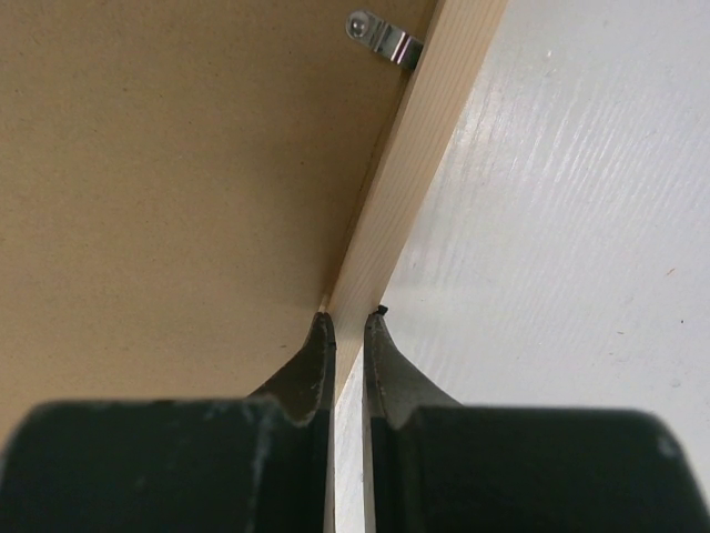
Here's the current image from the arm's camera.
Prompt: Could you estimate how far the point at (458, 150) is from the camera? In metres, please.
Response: 0.139 metres

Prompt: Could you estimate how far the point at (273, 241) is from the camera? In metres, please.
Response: 0.156 metres

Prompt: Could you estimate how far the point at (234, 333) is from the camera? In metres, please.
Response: 0.174 metres

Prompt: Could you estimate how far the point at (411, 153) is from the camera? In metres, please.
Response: 0.134 metres

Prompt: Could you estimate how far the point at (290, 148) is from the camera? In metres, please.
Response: 0.141 metres

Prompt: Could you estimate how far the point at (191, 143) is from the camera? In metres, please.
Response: 0.139 metres

